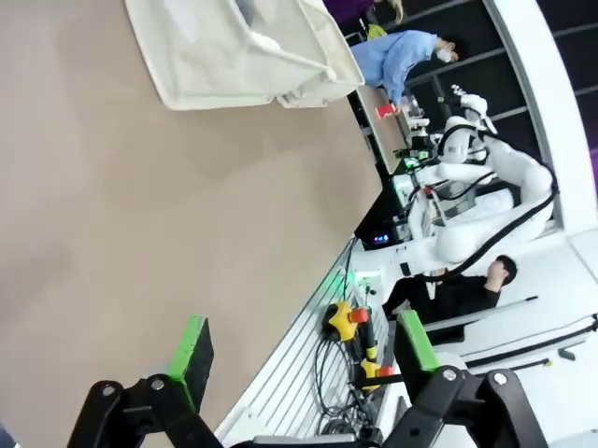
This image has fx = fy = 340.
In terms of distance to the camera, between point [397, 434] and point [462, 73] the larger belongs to point [462, 73].
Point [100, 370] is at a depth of 0.7 feet.
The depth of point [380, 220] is 7.0 feet.
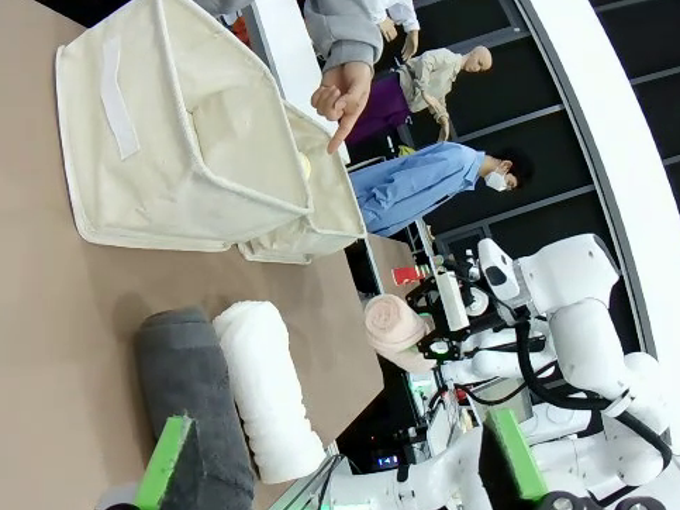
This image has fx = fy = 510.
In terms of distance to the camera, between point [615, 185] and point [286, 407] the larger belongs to point [615, 185].
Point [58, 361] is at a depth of 1.1 feet.
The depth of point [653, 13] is 12.4 feet.
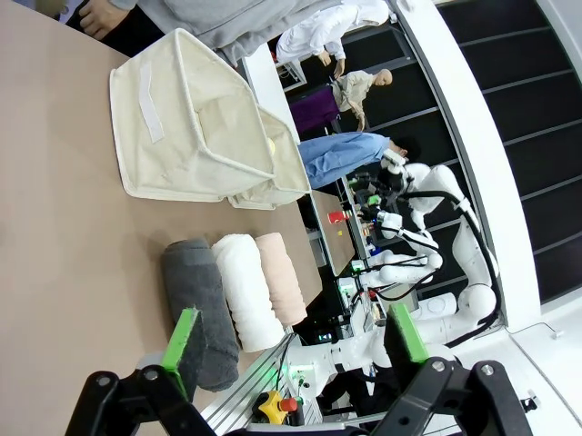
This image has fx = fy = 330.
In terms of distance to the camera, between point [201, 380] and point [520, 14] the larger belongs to point [520, 14].
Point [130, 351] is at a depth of 1.1 feet.
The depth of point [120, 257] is 1.2 feet.
